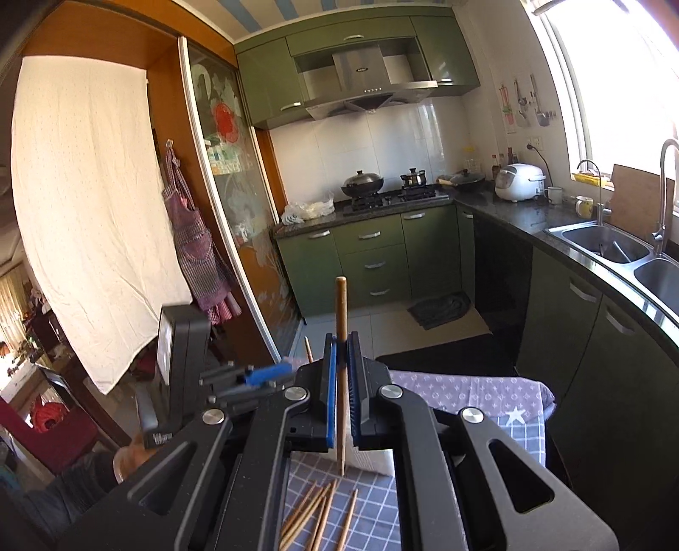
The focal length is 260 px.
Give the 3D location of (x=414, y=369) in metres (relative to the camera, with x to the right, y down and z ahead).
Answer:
(0.441, 0.516, 1.393)

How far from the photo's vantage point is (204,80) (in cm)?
103.6

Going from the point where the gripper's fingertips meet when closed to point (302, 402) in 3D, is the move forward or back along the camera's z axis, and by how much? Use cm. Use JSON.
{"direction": "back", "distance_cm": 5.5}

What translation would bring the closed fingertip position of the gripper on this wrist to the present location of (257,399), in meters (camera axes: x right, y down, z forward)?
(-0.075, 0.074, 0.088)

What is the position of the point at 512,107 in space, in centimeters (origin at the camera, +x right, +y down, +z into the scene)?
(117.0, -114.8, 115.9)

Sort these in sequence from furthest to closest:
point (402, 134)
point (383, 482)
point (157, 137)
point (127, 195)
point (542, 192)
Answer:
1. point (402, 134)
2. point (542, 192)
3. point (157, 137)
4. point (127, 195)
5. point (383, 482)

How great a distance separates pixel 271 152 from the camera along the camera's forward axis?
1963mm

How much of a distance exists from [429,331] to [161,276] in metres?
1.623

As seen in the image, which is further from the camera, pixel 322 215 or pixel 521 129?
pixel 322 215

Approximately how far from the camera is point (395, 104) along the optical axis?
5.710 feet

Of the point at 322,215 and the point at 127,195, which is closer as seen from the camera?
the point at 127,195

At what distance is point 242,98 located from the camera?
1496 millimetres

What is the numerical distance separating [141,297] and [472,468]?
122.7 cm

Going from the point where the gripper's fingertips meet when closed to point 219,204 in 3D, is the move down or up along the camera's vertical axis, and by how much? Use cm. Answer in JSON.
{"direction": "up", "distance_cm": 40.1}

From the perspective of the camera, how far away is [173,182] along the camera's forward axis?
3.573 feet

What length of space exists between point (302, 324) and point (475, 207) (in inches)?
60.93

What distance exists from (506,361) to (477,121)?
1.799 metres

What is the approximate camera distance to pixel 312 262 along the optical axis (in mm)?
1845

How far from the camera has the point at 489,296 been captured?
4.452 feet

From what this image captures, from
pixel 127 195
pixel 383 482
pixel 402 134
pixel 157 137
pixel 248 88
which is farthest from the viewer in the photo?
pixel 402 134

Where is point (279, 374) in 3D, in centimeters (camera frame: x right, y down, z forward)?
(-6.2, 10.0, 25.9)

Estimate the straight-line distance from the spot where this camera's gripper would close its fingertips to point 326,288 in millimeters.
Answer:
1812

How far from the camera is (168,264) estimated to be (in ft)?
3.629

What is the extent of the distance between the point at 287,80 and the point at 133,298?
168.0 cm

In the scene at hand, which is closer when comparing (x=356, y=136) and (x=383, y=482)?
(x=383, y=482)

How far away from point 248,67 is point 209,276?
5.133ft

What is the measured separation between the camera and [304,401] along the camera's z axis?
0.246 feet
